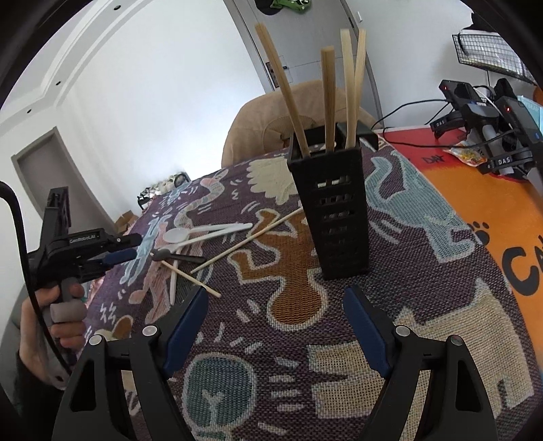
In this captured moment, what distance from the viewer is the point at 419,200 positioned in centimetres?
21.6

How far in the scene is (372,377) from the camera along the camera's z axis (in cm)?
11.2

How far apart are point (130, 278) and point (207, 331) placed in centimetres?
24.6

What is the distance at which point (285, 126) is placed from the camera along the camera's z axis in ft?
2.13

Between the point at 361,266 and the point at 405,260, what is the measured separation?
0.05m

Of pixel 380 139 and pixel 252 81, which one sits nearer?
pixel 380 139

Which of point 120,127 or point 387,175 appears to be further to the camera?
point 120,127

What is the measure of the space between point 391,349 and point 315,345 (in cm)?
9.7

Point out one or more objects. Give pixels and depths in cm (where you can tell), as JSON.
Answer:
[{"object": "black slotted holder", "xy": [331, 210], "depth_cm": 14.1}, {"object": "wire basket", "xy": [492, 51]}]

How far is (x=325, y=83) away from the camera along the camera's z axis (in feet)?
0.24

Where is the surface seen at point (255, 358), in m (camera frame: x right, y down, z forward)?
(-0.016, 0.107, 0.156)

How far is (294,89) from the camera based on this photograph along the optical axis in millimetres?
594

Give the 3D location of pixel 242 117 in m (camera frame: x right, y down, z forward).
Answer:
(-0.119, -0.427, 0.682)

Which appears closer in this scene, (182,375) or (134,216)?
(182,375)

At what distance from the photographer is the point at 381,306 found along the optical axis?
0.498ft

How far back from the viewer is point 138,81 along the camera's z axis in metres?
1.22

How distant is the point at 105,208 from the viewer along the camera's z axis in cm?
209.5

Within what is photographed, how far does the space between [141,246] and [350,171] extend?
1.502 feet
